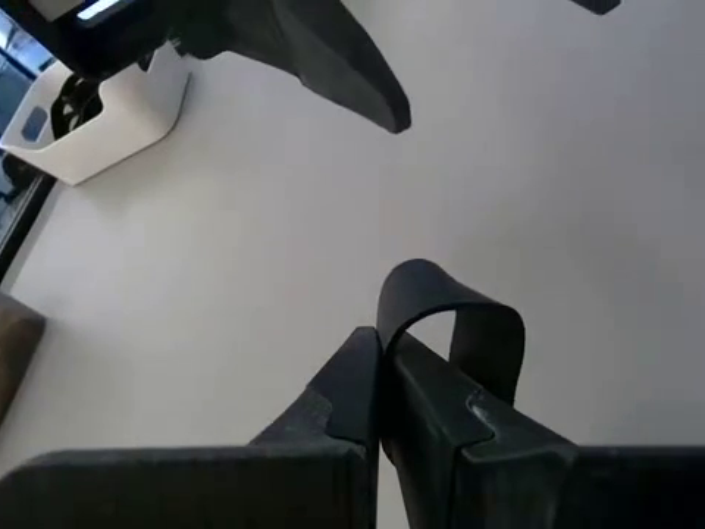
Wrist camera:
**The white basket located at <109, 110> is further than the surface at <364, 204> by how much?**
6.1 inches

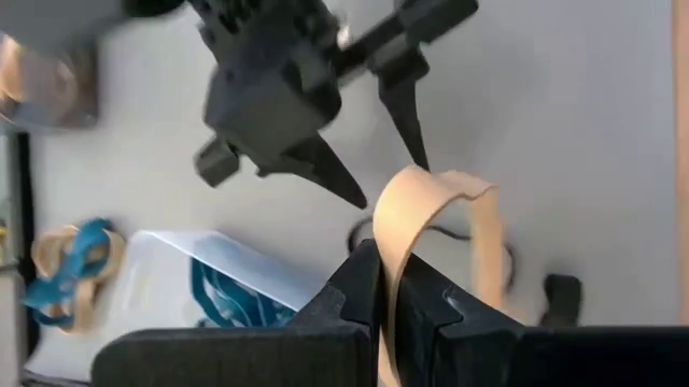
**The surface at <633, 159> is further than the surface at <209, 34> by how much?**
3.2 inches

